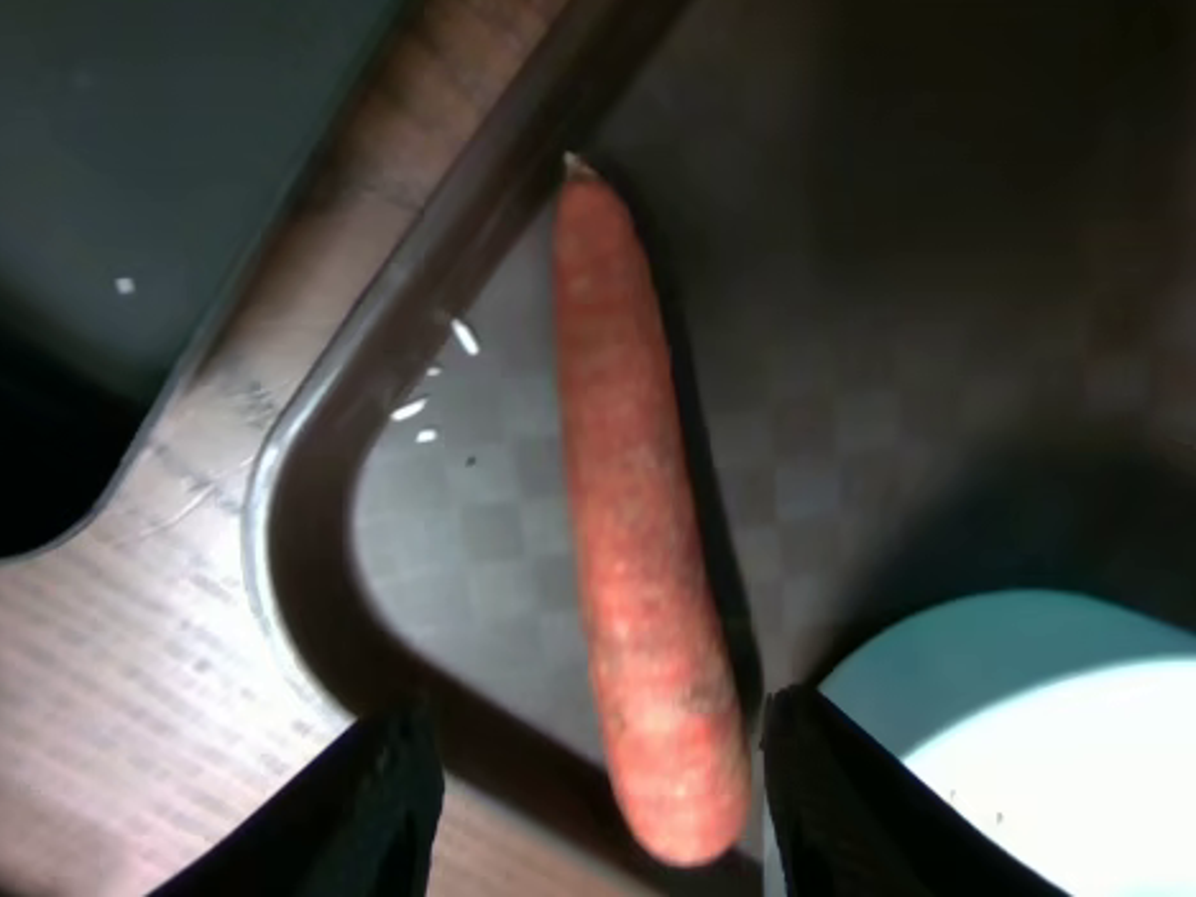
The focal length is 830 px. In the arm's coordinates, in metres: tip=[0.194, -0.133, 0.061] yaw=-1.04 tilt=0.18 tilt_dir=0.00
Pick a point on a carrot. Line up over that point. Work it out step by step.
Carrot: at (640, 512)
Going straight down, the gripper lands at: (560, 534)
Gap right in the image ≈ 0.013 m
Gap up in the image ≈ 0.007 m
Image right, in the arm's axes = (cos(yaw), sin(yaw)) = (cos(-1.04), sin(-1.04)) = (0.506, -0.862)
Image up, in the arm's axes = (-sin(yaw), cos(yaw)) = (0.862, 0.506)
Move = gap right * image right + gap up * image up = 0.013 * (0.506, -0.862) + 0.007 * (0.862, 0.506) = (0.013, -0.008) m
New position = tip + move = (0.194, -0.133) + (0.013, -0.008) = (0.207, -0.141) m
Distance to move = sqrt(0.013^2 + (-0.008)^2) = 0.015 m
Lined up before moving (within 0.02 m)? 0.015 < 0.02, so yes
